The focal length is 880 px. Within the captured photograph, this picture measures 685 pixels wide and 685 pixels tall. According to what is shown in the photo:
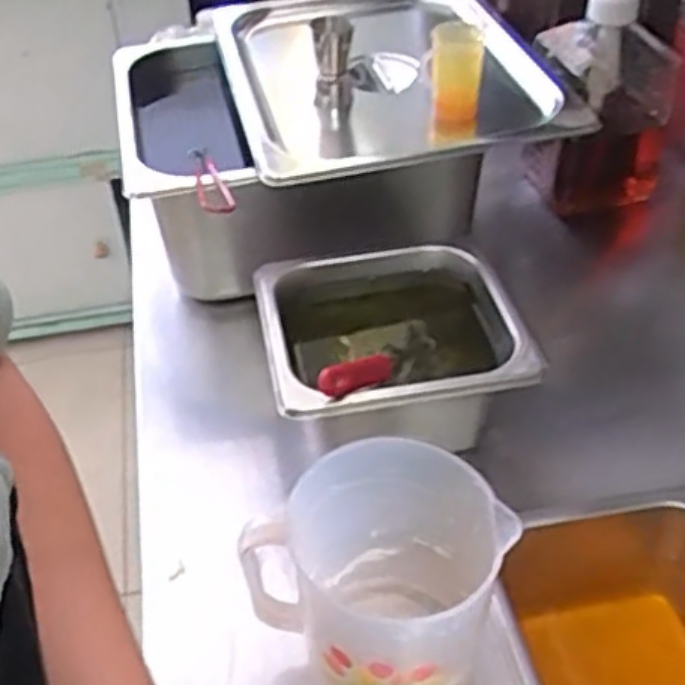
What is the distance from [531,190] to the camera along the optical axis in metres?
0.888

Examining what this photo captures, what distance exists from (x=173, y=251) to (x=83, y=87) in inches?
31.16

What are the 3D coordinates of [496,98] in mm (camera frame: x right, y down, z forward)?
(137, -223, 786)

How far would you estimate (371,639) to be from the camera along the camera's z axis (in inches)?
17.12

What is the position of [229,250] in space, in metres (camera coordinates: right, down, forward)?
(-0.099, -0.082, 0.743)

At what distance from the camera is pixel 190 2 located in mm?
1336

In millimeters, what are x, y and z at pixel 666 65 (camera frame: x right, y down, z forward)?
(280, -245, 767)

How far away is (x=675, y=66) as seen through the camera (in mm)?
767

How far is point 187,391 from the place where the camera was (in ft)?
2.696

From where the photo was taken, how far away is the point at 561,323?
3.176 feet

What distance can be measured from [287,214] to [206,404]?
209 millimetres

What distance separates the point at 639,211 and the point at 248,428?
0.448m

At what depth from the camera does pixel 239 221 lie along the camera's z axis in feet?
2.373

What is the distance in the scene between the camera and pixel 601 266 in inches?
36.37

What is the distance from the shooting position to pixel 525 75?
0.732m

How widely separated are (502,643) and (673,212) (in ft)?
1.693
